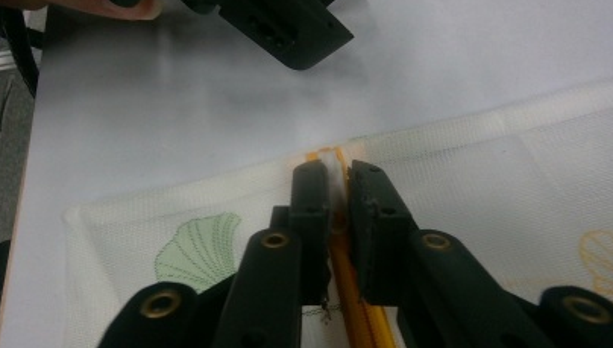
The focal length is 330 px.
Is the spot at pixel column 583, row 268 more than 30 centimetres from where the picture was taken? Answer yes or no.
No
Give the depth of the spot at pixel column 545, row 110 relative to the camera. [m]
~0.127 metres
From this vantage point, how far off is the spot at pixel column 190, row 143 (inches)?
~5.1 inches
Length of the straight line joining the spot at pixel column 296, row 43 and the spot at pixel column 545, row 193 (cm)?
~10.1 centimetres
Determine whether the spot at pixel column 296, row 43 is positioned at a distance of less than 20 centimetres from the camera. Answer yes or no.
Yes
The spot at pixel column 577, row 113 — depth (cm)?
~12.6 centimetres
